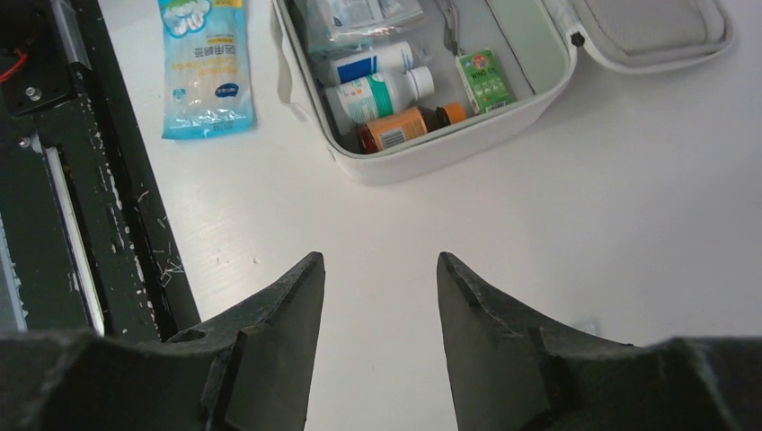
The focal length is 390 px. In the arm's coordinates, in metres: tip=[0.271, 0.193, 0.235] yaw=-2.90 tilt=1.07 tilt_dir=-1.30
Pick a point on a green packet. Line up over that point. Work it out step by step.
Green packet: pixel (480, 69)
Where the gripper would land: (395, 275)
Gap right in the image ≈ 0.086 m
Gap up in the image ≈ 0.199 m
Image right, in the arm's axes = (cos(yaw), sin(yaw)) = (cos(-2.90), sin(-2.90)) = (-0.971, -0.239)
Image up, in the arm's axes = (-sin(yaw), cos(yaw)) = (0.239, -0.971)
Move = gap right * image right + gap up * image up = 0.086 * (-0.971, -0.239) + 0.199 * (0.239, -0.971) = (-0.036, -0.214) m
Goal = tip + move = (0.271, 0.193) + (-0.036, -0.214) = (0.235, -0.021) m
Length of the move = sqrt((-0.036)^2 + (-0.214)^2) = 0.217 m
Lined up to begin with (within 0.02 m)? 0.217 >= 0.02, so no
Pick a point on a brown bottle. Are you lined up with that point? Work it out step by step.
Brown bottle: pixel (382, 134)
Where the gripper would land: (395, 275)
Gap right in the image ≈ -0.010 m
Gap up in the image ≈ 0.124 m
Image right, in the arm's axes = (cos(yaw), sin(yaw)) = (cos(-2.90), sin(-2.90)) = (-0.971, -0.239)
Image up, in the arm's axes = (-sin(yaw), cos(yaw)) = (0.239, -0.971)
Move = gap right * image right + gap up * image up = -0.010 * (-0.971, -0.239) + 0.124 * (0.239, -0.971) = (0.039, -0.118) m
Goal = tip + move = (0.271, 0.193) + (0.039, -0.118) = (0.310, 0.075) m
Length of the move = sqrt(0.039^2 + (-0.118)^2) = 0.124 m
Lined up (within 0.02 m)? 0.124 >= 0.02, so no
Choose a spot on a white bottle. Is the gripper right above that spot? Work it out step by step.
White bottle: pixel (379, 94)
Where the gripper would land: (395, 275)
Gap right in the image ≈ -0.011 m
Gap up in the image ≈ 0.162 m
Image right, in the arm's axes = (cos(yaw), sin(yaw)) = (cos(-2.90), sin(-2.90)) = (-0.971, -0.239)
Image up, in the arm's axes = (-sin(yaw), cos(yaw)) = (0.239, -0.971)
Move = gap right * image right + gap up * image up = -0.011 * (-0.971, -0.239) + 0.162 * (0.239, -0.971) = (0.049, -0.155) m
Goal = tip + move = (0.271, 0.193) + (0.049, -0.155) = (0.320, 0.038) m
Length of the move = sqrt(0.049^2 + (-0.155)^2) = 0.163 m
Lined up (within 0.02 m)? 0.163 >= 0.02, so no
